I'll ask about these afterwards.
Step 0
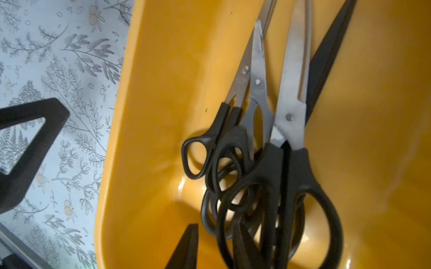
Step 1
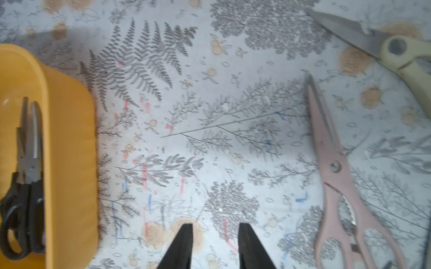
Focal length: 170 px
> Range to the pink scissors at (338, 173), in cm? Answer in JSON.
{"result_cm": 16.4}
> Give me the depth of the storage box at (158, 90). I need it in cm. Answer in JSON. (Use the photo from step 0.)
{"result_cm": 9.8}
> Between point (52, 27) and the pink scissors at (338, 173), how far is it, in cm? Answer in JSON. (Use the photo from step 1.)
{"result_cm": 37.8}
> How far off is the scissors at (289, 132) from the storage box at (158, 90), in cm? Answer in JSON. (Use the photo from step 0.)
{"result_cm": 7.9}
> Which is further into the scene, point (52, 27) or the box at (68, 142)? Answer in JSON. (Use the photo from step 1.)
{"result": "point (52, 27)"}
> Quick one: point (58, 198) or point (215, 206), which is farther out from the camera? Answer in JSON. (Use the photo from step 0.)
{"result": "point (58, 198)"}
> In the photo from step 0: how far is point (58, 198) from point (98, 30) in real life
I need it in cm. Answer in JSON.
{"result_cm": 18.9}
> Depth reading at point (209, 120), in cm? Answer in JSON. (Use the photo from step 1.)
{"result_cm": 19.2}
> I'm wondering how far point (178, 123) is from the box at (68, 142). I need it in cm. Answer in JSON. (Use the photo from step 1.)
{"result_cm": 10.7}
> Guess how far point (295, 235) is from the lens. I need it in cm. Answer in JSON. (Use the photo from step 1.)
{"result_cm": 17.8}
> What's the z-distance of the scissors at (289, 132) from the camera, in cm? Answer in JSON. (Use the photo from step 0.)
{"result_cm": 9.7}
